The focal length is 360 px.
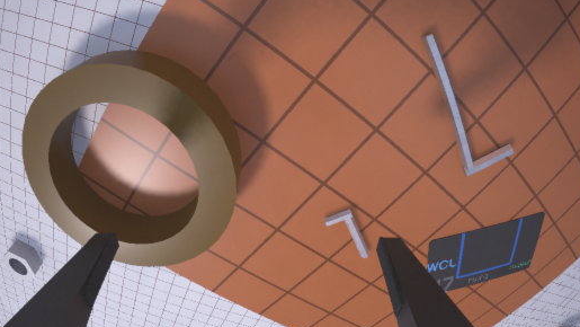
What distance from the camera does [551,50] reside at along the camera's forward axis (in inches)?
5.73

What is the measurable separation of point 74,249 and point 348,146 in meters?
0.184

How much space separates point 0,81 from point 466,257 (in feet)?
0.971

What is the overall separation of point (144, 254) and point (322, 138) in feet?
0.353

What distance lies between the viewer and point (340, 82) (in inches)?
6.13

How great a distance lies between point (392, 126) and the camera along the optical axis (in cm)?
16.7

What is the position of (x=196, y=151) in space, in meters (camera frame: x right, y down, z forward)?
(-0.038, -0.005, 0.144)

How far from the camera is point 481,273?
0.220m

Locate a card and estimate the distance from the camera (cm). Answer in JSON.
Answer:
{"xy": [484, 253], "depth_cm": 21.0}

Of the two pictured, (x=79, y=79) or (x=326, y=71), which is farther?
(x=326, y=71)

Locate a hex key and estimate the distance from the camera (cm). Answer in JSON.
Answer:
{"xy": [455, 112], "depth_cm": 15.7}

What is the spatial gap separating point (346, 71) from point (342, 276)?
127 millimetres

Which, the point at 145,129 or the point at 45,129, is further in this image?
the point at 145,129

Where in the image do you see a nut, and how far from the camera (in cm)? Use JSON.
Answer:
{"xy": [26, 257], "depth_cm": 19.5}

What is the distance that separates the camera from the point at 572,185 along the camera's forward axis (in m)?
0.187

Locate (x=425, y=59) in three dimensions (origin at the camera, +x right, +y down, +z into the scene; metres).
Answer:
(0.061, -0.046, 0.150)

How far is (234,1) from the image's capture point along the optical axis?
0.450 ft

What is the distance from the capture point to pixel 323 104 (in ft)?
0.527

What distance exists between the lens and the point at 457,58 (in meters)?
0.150
